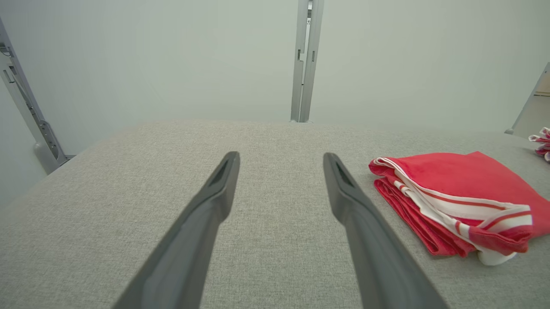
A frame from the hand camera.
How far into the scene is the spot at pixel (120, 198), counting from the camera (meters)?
approx. 0.268 meters
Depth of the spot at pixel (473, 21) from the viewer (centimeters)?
approx. 69.6 centimeters
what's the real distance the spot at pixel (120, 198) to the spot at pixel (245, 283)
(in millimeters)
approx. 201 millimeters
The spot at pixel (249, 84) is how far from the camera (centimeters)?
approx. 78.1 centimeters
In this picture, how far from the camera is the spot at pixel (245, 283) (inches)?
approx. 7.4 inches
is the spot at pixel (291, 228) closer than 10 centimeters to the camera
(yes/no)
no
